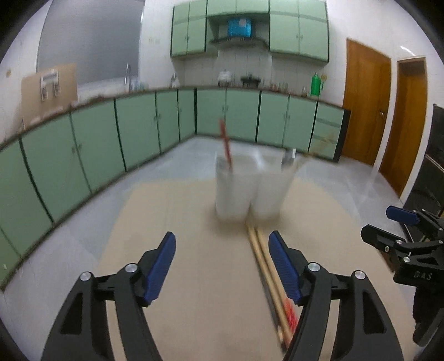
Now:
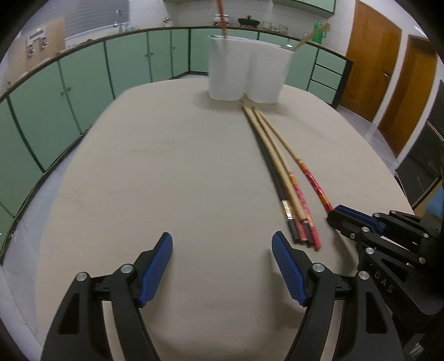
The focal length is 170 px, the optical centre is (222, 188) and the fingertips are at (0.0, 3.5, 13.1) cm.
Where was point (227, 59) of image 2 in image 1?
[233, 190]
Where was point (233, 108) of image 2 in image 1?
[237, 233]
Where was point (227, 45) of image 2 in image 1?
[233, 178]
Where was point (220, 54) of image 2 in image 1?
[226, 184]
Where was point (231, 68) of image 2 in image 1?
[237, 195]
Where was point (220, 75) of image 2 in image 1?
[227, 200]
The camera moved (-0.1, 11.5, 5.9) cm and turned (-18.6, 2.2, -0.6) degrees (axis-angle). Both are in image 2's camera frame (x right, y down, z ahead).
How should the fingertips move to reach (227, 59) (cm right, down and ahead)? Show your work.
In image 1: (233, 190)
Lens distortion: too large to triangulate
Depth by eye ≈ 21.5 cm
Right of the camera ≈ 0.9 cm
Down from the camera ≈ -20.7 cm
Offset = (right, down, depth) - fingertips = (0.9, -20.7, 21.5) - (0.0, 3.5, 13.1) = (0.9, -24.2, 8.4) cm
Between the fingers? no
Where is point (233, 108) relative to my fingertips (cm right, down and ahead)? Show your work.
In image 1: (237, 233)
Lens distortion: too large to triangulate
Depth by eye ≈ 26.8 cm
Right of the camera ≈ 1.9 cm
Down from the camera ≈ -13.7 cm
Offset = (right, down, depth) - fingertips = (1.9, -13.7, 26.8) - (0.0, 3.5, 13.1) = (1.9, -17.2, 13.7) cm
Between the fingers? no
